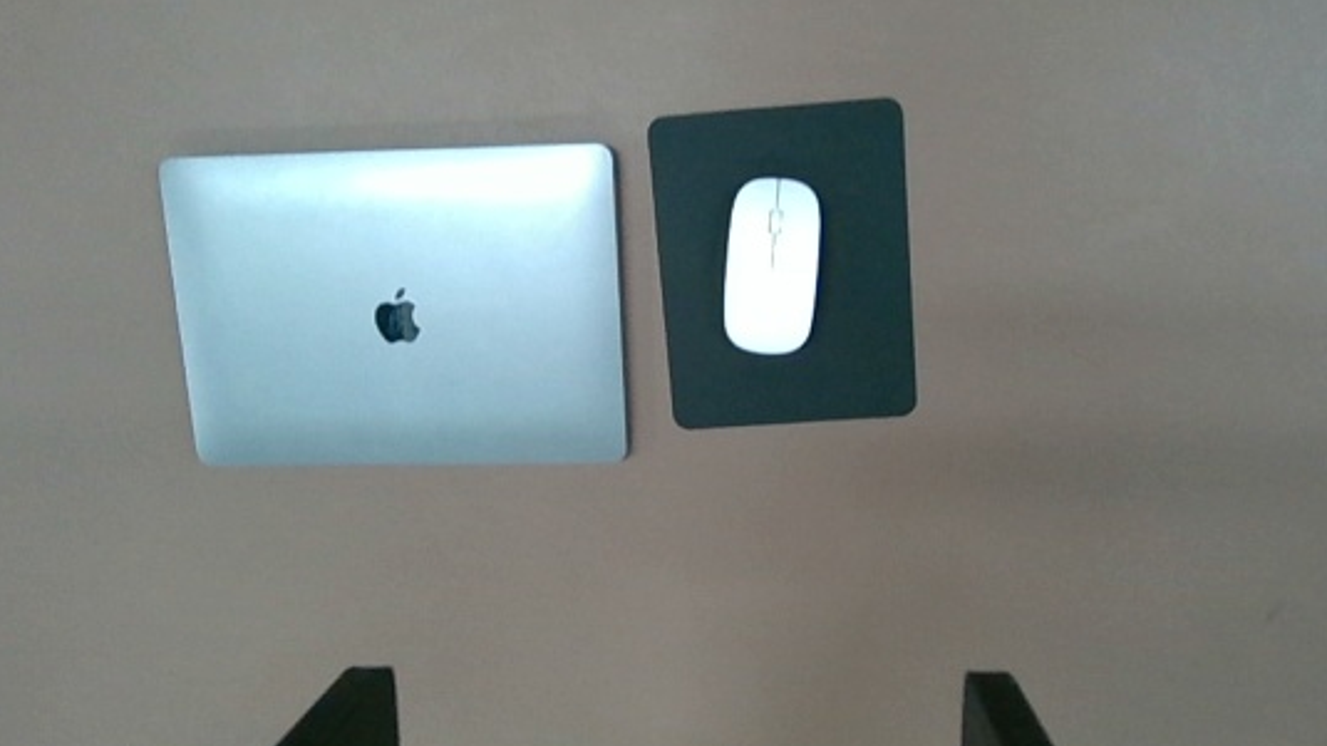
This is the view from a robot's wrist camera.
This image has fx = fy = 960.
(1) Where would you grab the silver laptop at 398,303, its right or left side, to pull it in toward the middle of the image?
(1) right (2) left
Solution: (1) right
(2) If the left arm grips the mouse at 772,234 across its width and the right arm grips the silver laptop at 398,303 the same way, which arm's gripper is open narrower, right arm or left arm?
(1) left arm (2) right arm
Solution: (1) left arm
(3) Is the statement that the silver laptop at 398,303 outsizes the mouse at 772,234 in real life untrue?
(1) yes (2) no
Solution: (2) no
(4) To crop the mouse at 772,234 out of this picture while leaving the silver laptop at 398,303 in, which edge, right or left, should the crop come from?
(1) left (2) right
Solution: (2) right
